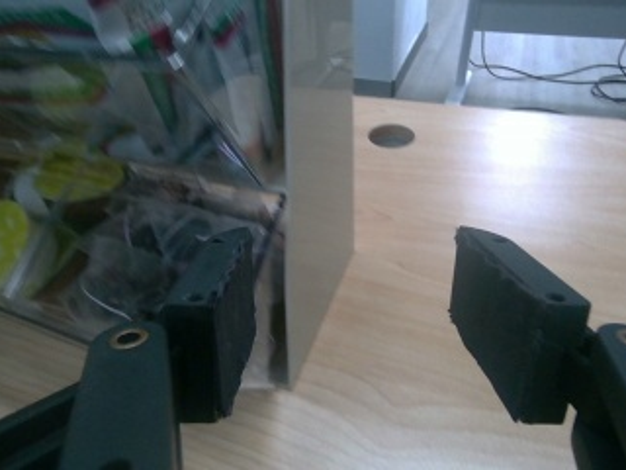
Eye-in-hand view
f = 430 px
Q1. Which one is closer up, the point at (419, 333) or the point at (210, 212)? Return JSON.
A1. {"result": "point at (210, 212)"}

Q2. Which one is closer up, the point at (77, 198) or the point at (288, 196)? Return JSON.
A2. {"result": "point at (288, 196)"}

Q3. Which one is closer up, the point at (413, 96) or the point at (536, 136)? Return JSON.
A3. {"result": "point at (536, 136)"}

Q4. Find the distance between the point at (28, 298) and the camera. (in cm) Return JSON.
A4. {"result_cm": 22.4}

